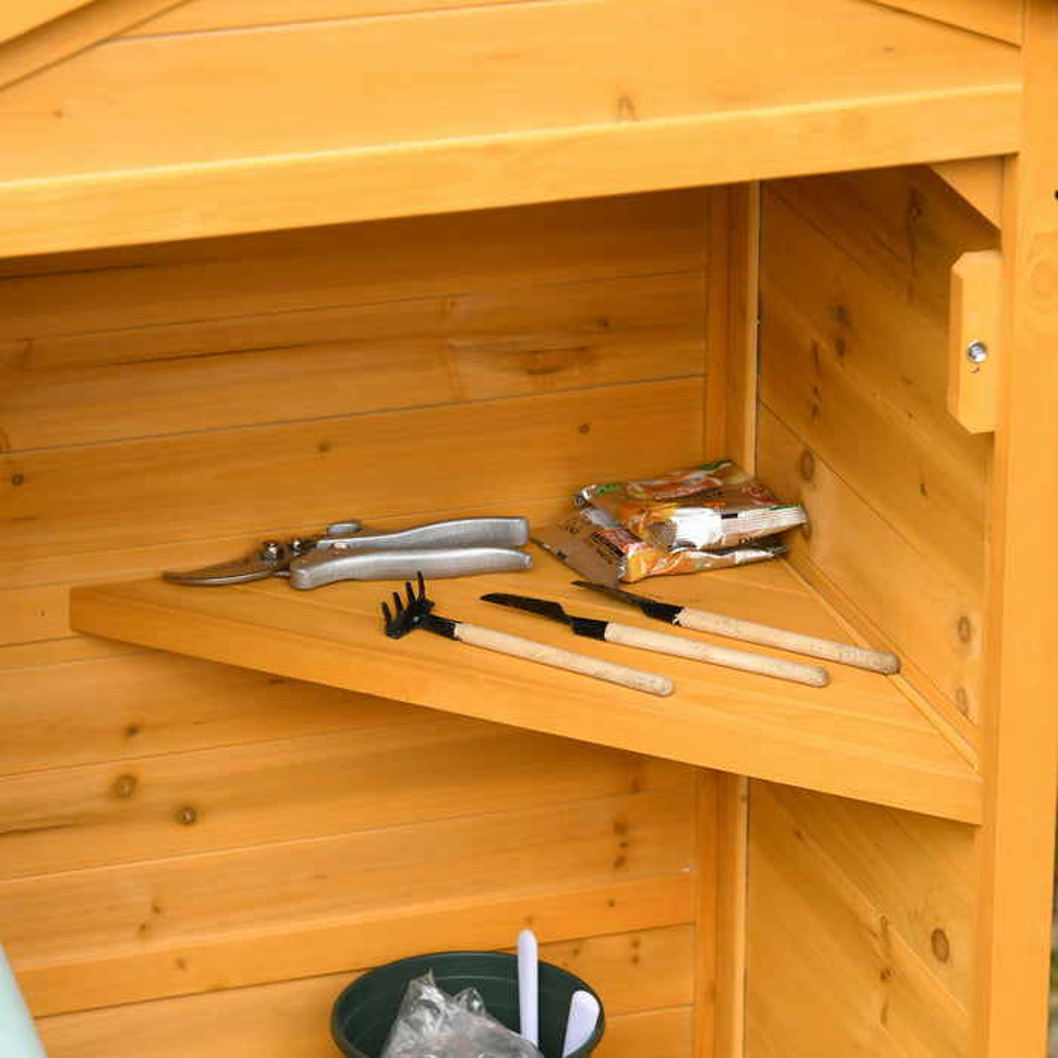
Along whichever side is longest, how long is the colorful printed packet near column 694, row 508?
Somewhere around 0.4 ft.

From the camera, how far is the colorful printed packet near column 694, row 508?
I'd say 4.5 ft.

